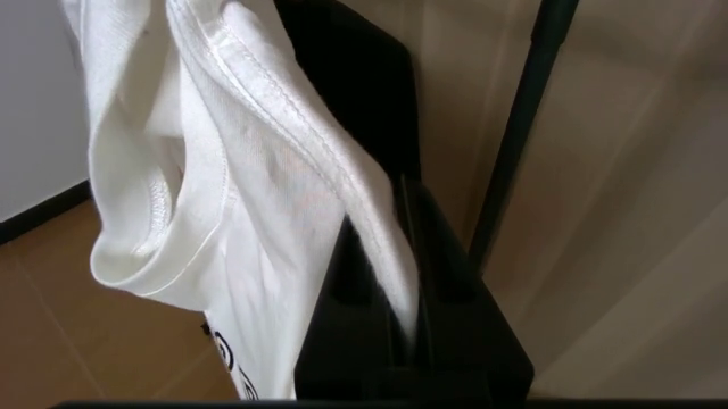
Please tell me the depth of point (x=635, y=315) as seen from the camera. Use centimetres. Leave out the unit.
64
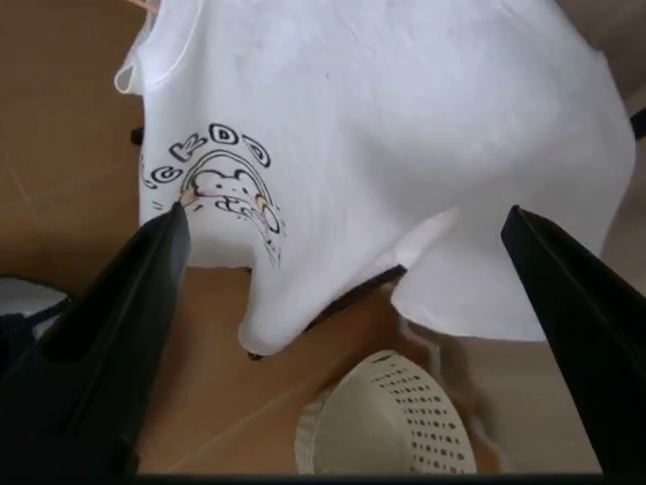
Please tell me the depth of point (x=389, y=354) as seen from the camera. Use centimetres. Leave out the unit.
119
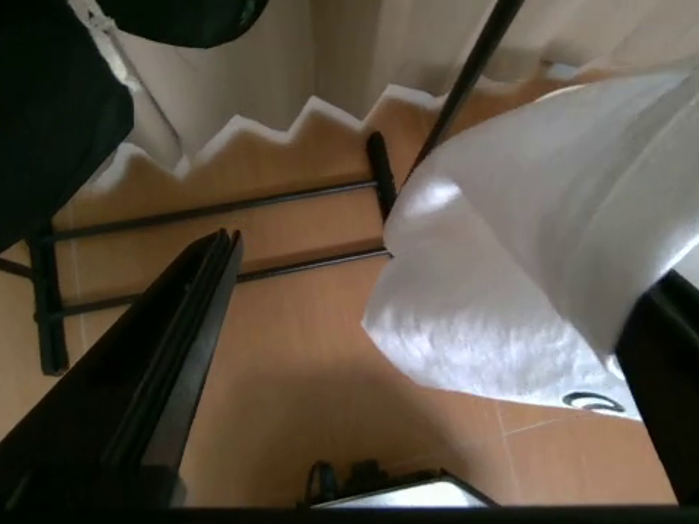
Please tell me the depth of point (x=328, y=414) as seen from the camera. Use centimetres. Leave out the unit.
97
